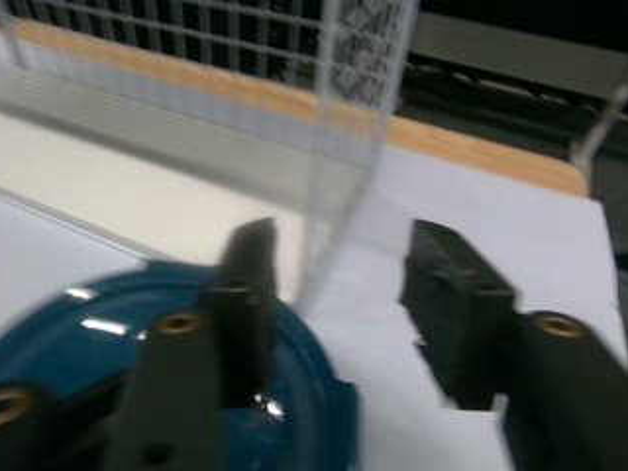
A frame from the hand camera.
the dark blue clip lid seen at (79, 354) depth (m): 0.171
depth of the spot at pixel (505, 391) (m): 0.076
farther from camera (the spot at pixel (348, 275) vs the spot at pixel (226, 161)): spot at pixel (226, 161)
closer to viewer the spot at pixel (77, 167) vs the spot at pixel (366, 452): spot at pixel (366, 452)
